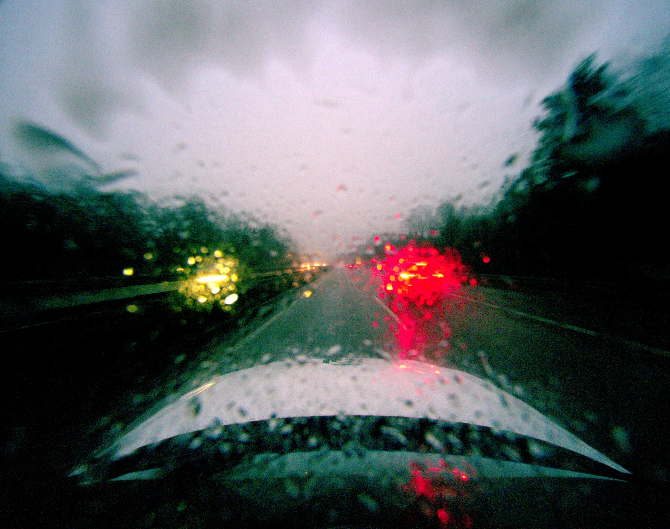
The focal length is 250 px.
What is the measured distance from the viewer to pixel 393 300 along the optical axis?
10.3 m

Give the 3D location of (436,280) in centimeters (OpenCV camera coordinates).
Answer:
(345, 63, 895)

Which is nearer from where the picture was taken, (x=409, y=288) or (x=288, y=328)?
(x=288, y=328)

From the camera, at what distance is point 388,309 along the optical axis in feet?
27.1

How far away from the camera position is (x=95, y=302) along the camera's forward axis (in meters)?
4.64

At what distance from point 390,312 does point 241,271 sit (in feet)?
19.4

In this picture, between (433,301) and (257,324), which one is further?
(433,301)

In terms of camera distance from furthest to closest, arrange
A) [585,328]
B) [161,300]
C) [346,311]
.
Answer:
[346,311], [585,328], [161,300]

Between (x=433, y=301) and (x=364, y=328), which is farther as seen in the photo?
(x=433, y=301)

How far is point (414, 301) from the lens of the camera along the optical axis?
8.95m

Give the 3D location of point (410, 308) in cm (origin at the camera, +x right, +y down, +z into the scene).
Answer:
(245, 157, 869)

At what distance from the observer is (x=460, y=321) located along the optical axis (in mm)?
6253

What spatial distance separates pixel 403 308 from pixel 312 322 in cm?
357

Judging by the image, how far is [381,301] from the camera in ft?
33.3

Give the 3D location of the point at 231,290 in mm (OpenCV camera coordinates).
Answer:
(-3665, 909, 8478)

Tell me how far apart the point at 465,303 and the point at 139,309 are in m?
9.04

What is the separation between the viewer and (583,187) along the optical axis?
14.6m

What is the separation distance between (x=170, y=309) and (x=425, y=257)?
7604 mm

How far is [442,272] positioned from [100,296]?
914cm

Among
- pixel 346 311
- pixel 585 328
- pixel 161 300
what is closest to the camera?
pixel 161 300

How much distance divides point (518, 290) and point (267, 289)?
13428mm

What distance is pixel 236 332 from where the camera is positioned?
5.83m

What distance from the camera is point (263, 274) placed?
13.8 metres
